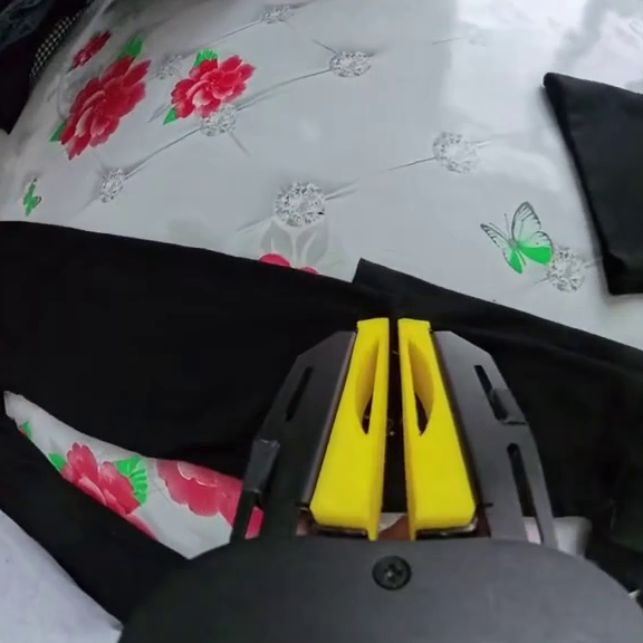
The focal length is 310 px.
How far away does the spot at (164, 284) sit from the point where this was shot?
0.246 m, roughly.
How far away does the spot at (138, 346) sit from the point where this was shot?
0.246 m, roughly.
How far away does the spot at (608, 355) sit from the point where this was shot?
0.169 m, roughly.
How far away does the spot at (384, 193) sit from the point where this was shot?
0.225 m, roughly.
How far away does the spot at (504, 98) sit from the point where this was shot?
0.211 m, roughly.
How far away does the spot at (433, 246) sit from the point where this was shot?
0.216 m, roughly.
